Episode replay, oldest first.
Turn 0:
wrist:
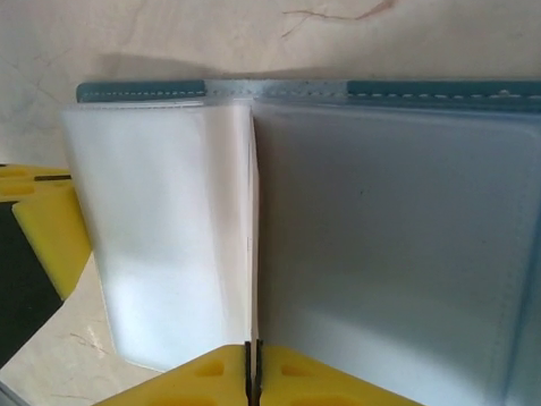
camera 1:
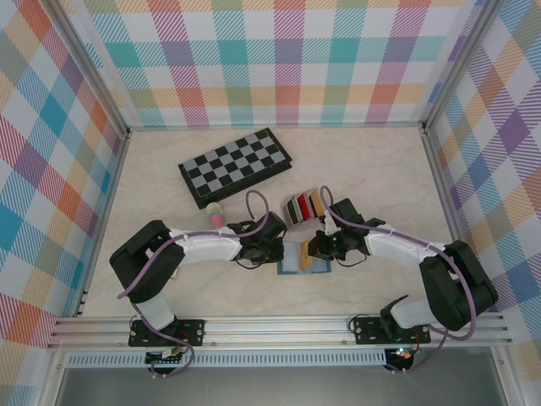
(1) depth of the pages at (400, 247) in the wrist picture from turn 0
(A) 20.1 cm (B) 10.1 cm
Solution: B
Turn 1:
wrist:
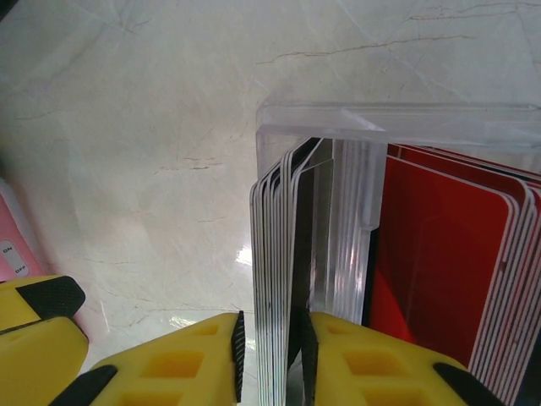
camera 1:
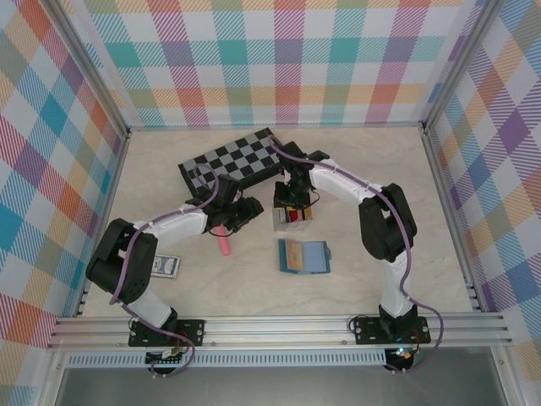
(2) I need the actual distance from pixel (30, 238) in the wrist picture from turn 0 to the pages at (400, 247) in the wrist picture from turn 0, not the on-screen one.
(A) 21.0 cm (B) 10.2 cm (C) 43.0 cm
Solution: B
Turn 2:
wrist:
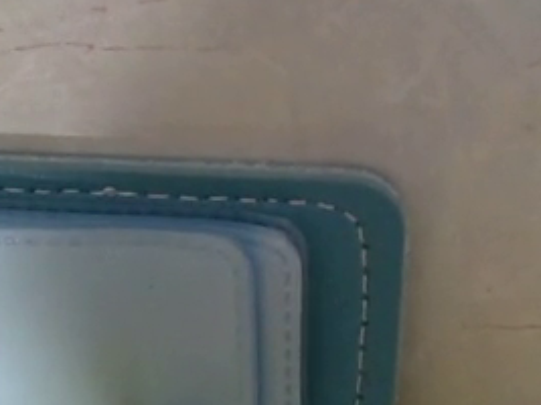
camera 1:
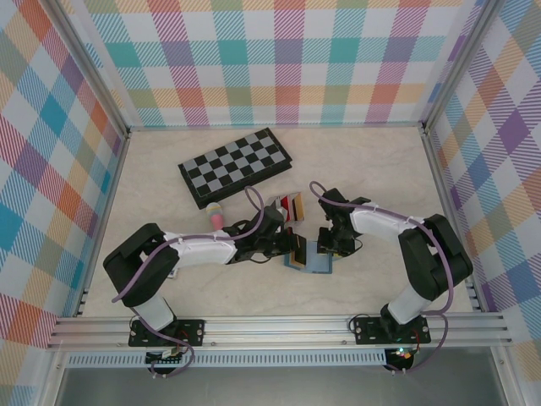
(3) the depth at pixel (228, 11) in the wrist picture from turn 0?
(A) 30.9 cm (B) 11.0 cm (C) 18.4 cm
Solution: B
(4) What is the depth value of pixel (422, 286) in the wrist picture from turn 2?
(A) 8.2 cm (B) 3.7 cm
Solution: A
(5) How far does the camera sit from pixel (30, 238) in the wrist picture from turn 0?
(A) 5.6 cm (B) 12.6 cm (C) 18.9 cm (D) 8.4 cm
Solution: B
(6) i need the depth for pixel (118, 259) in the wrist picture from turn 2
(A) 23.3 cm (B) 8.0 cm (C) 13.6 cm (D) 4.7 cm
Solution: B
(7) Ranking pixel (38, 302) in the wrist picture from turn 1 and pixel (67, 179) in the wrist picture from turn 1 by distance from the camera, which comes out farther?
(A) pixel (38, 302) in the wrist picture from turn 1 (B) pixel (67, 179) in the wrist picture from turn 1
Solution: B
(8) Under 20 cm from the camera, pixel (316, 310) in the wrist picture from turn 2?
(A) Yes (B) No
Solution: A
